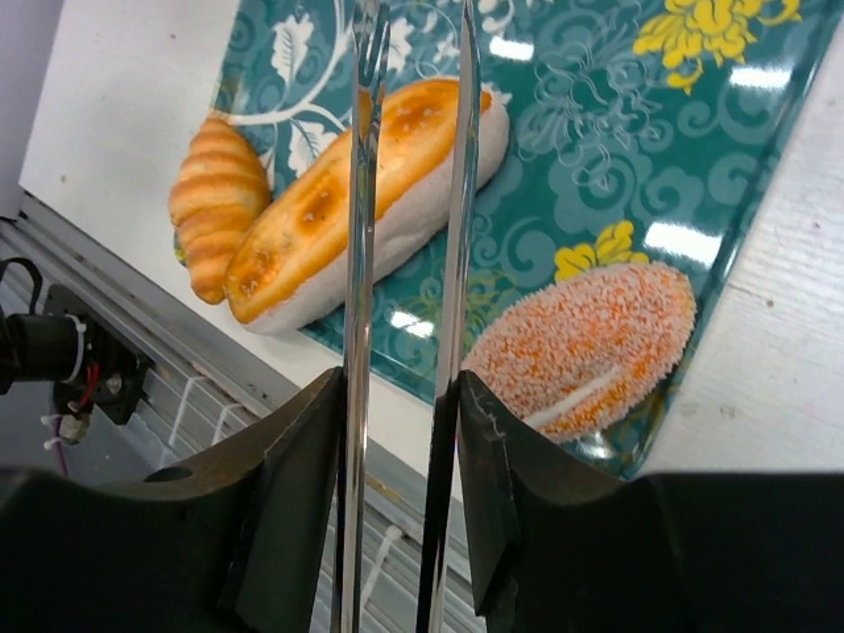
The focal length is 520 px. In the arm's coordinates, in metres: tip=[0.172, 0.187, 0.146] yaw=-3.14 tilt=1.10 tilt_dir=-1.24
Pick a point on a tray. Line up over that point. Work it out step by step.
Tray: at (652, 108)
Going straight down, the gripper lands at: (507, 383)
Offset right in the image: about 0.054 m
Offset up in the image: about 0.128 m
Image right, in the arm's axes = (cos(yaw), sin(yaw)) = (cos(-3.14), sin(-3.14)) = (-1.000, -0.002)
Image up, in the arm's axes = (-sin(yaw), cos(yaw)) = (0.002, -1.000)
Move = offset right * image right + offset up * image up = 0.054 * (-1.000, -0.002) + 0.128 * (0.002, -1.000) = (-0.054, -0.128) m
Target = tip + move = (0.172, 0.187) + (-0.054, -0.128) = (0.118, 0.059) m
Length of the move = sqrt((-0.054)^2 + (-0.128)^2) = 0.139 m
Already lined up (within 0.02 m)? 0.139 >= 0.02, so no
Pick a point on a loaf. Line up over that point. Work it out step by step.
Loaf: at (285, 277)
Going straight down, the gripper lands at: (507, 383)
Offset right in the image: about -0.134 m
Offset up in the image: about 0.059 m
Image right, in the arm's axes = (cos(yaw), sin(yaw)) = (cos(-3.14), sin(-3.14)) = (-1.000, -0.002)
Image up, in the arm's axes = (-sin(yaw), cos(yaw)) = (0.002, -1.000)
Move = offset right * image right + offset up * image up = -0.134 * (-1.000, -0.002) + 0.059 * (0.002, -1.000) = (0.134, -0.059) m
Target = tip + move = (0.172, 0.187) + (0.134, -0.059) = (0.306, 0.128) m
Length of the move = sqrt(0.134^2 + (-0.059)^2) = 0.146 m
Already lined up (within 0.02 m)? 0.146 >= 0.02, so no
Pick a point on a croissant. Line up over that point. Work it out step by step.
Croissant: at (220, 190)
Going straight down, the gripper lands at: (507, 383)
Offset right in the image: about -0.203 m
Offset up in the image: about 0.125 m
Image right, in the arm's axes = (cos(yaw), sin(yaw)) = (cos(-3.14), sin(-3.14)) = (-1.000, -0.002)
Image up, in the arm's axes = (-sin(yaw), cos(yaw)) = (0.002, -1.000)
Move = offset right * image right + offset up * image up = -0.203 * (-1.000, -0.002) + 0.125 * (0.002, -1.000) = (0.203, -0.125) m
Target = tip + move = (0.172, 0.187) + (0.203, -0.125) = (0.375, 0.062) m
Length of the move = sqrt(0.203^2 + (-0.125)^2) = 0.238 m
Already lined up (within 0.02 m)? 0.238 >= 0.02, so no
